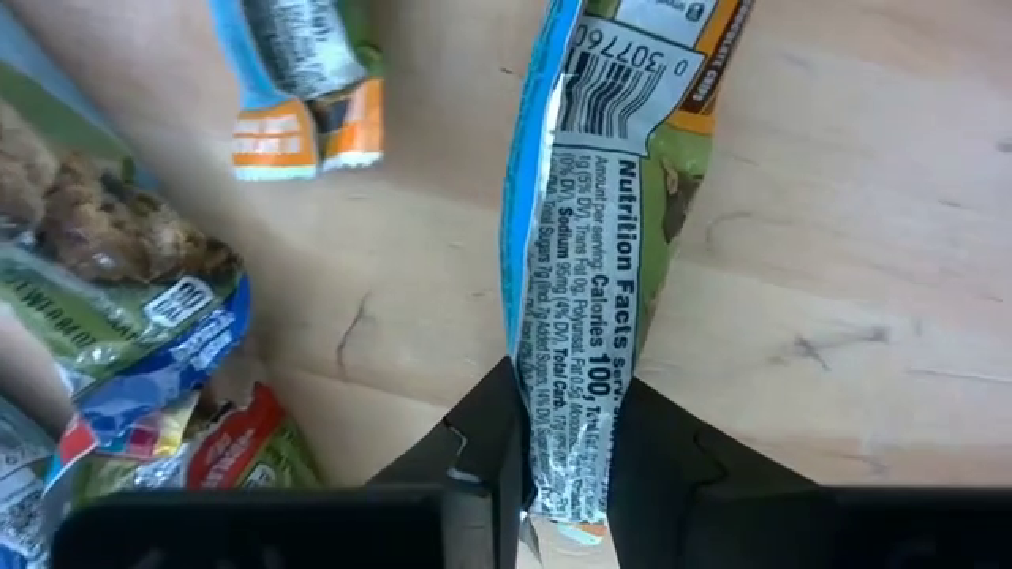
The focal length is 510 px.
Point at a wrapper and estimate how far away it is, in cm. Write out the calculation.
Location: (609, 160)
Edges: (503, 218), (668, 264)
Apparent size = sqrt((668 - 503)**2 + (264 - 218)**2) = 171 px
Real size ~ 2.6 cm
Distance = focal length * real size / apparent size = 510 * 2.6 / 171 = 7.8 cm
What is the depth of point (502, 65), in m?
0.10
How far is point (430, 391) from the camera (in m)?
0.11
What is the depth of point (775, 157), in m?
0.10
